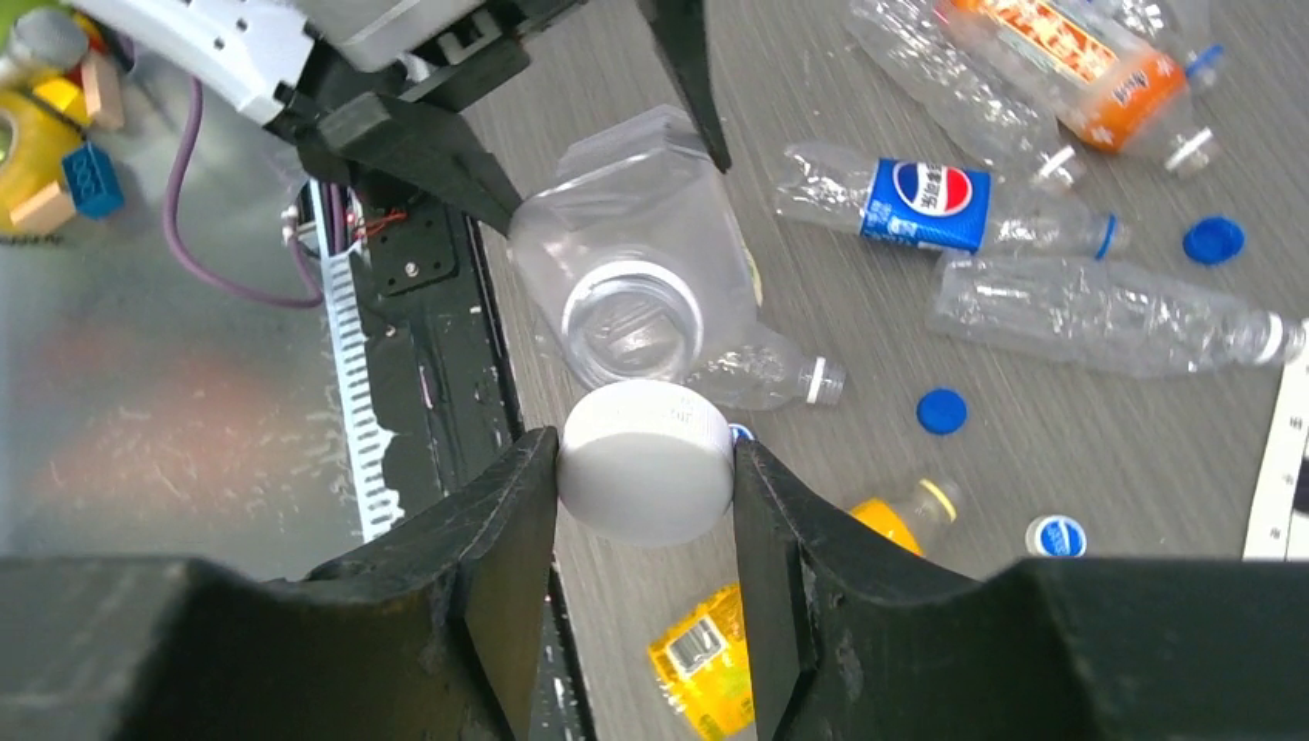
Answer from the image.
| nearer of the yellow bottle near (696, 652) and the Pepsi bottle near (916, 204) | The yellow bottle. |
| the Pepsi bottle near (916, 204) measured length | 22.4 centimetres. |
